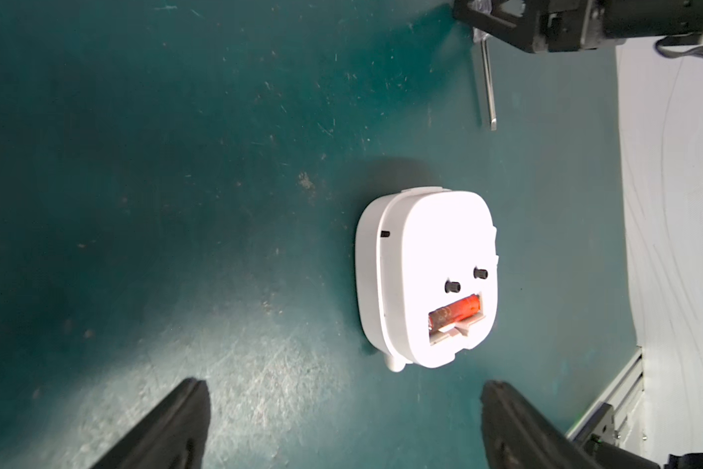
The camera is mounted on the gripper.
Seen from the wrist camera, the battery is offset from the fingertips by 0.063 m to the right.
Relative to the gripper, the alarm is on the right.
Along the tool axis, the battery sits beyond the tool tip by 0.084 m.
